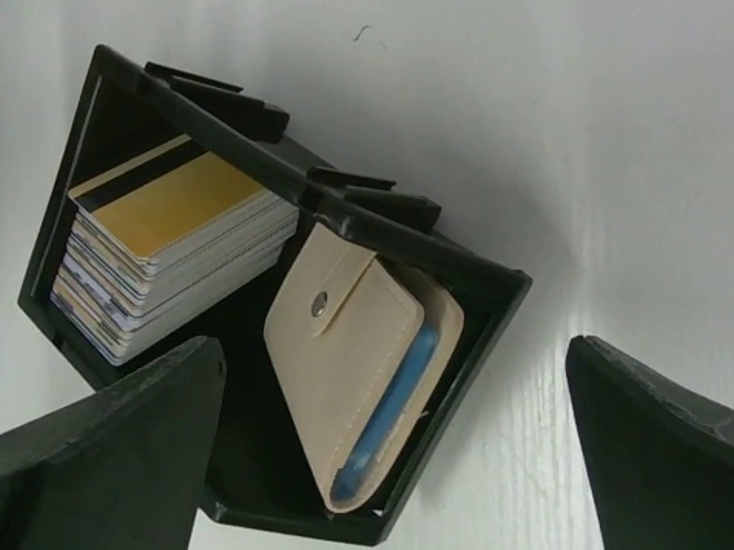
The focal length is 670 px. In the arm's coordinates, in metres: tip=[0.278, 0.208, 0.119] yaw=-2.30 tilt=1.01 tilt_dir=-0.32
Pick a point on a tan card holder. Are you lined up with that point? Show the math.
Tan card holder: pixel (355, 305)
Where the gripper would land if lowered straight down: (556, 319)
Offset right in the picture ≈ -0.055 m
Offset up in the picture ≈ 0.006 m
Picture right, in the arm's axes = (cos(yaw), sin(yaw)) = (cos(-2.30), sin(-2.30)) = (-0.666, -0.746)
Picture up, in the arm's axes = (-sin(yaw), cos(yaw)) = (0.746, -0.666)
Move = offset right × picture right + offset up × picture up = -0.055 × (-0.666, -0.746) + 0.006 × (0.746, -0.666) = (0.041, 0.037) m
Goal = tip + move = (0.278, 0.208) + (0.041, 0.037) = (0.319, 0.245) m
Distance to move = √(0.041² + 0.037²) = 0.055 m
Lined up (within 0.02 m)? 0.055 ≥ 0.02, so no
